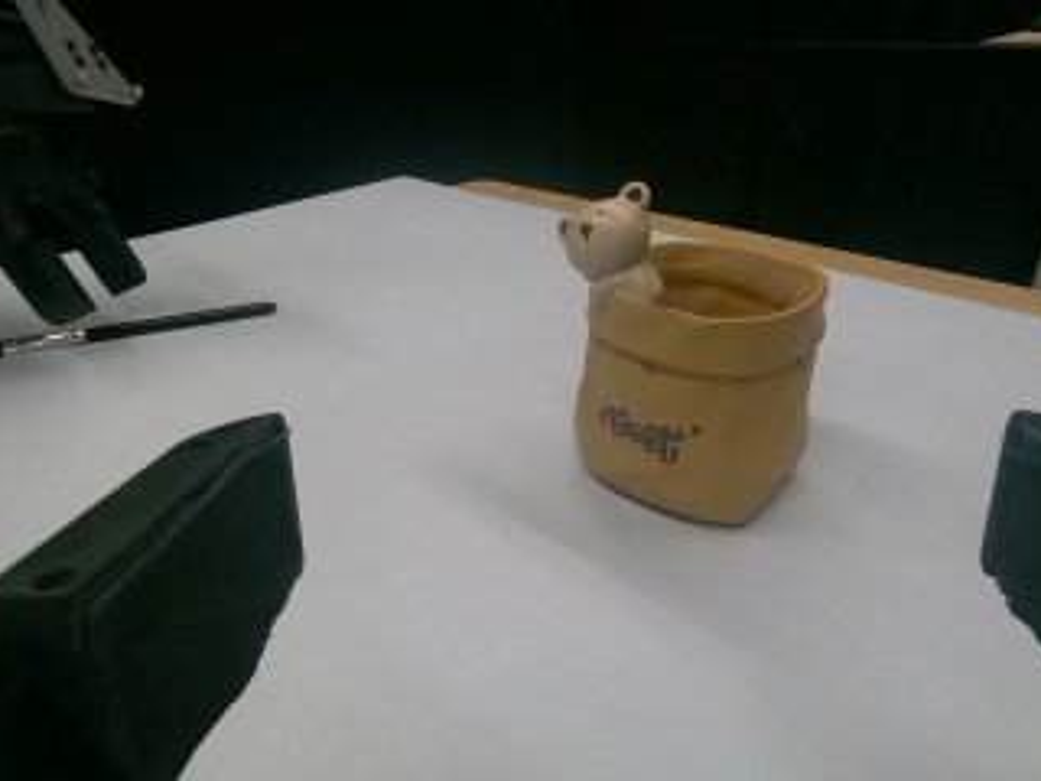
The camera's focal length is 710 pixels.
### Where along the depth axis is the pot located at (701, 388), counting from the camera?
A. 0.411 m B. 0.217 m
B

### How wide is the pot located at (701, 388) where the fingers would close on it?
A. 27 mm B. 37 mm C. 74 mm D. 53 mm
C

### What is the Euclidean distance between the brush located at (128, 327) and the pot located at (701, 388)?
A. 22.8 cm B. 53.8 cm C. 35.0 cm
C

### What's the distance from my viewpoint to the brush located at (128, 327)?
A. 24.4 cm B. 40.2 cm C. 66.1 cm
B

